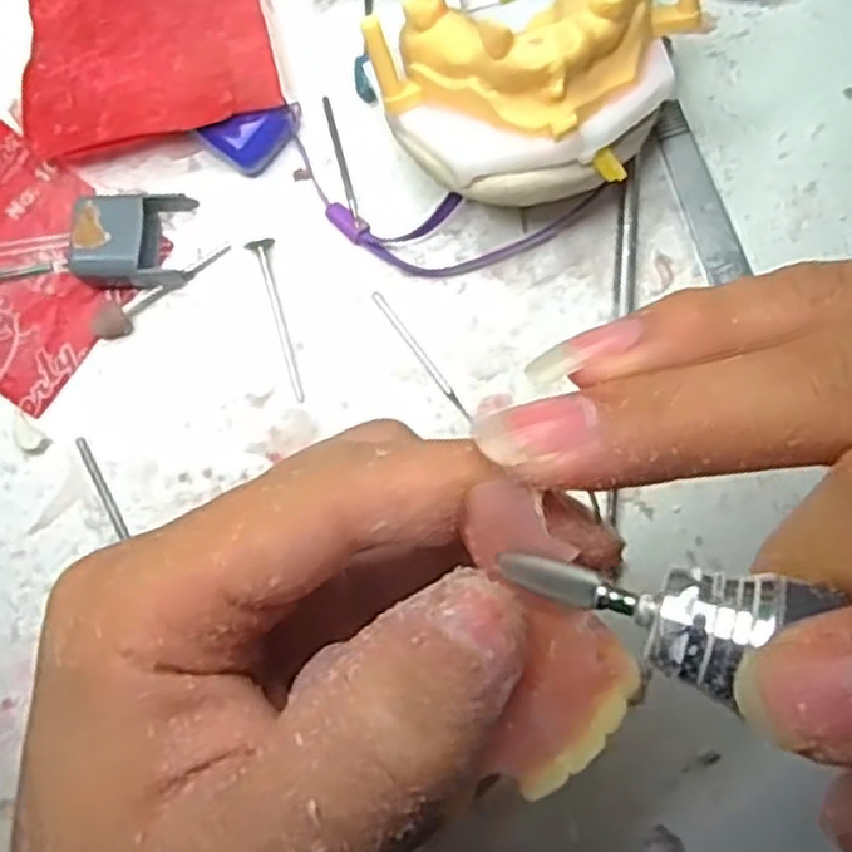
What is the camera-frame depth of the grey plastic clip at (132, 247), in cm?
24.8
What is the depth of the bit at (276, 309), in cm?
25.1
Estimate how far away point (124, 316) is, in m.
0.247
